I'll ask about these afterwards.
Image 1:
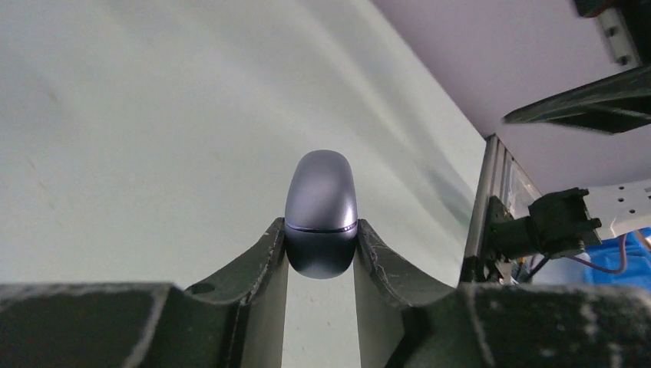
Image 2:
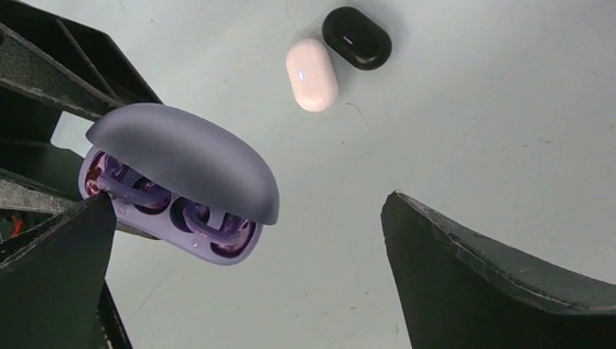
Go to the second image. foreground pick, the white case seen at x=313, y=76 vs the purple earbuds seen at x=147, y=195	The purple earbuds.
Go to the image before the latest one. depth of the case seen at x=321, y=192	11.7 cm.
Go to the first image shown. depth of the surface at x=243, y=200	30.8 cm.
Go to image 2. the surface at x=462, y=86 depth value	40.6 cm.
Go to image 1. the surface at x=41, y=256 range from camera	20.6 cm.
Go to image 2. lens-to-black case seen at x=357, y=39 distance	40.6 cm.
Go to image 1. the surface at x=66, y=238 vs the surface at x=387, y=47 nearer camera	The surface at x=66, y=238.
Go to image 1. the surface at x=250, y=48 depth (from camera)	39.0 cm.
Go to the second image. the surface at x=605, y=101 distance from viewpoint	38.0 cm.
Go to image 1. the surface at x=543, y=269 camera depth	64.9 cm.
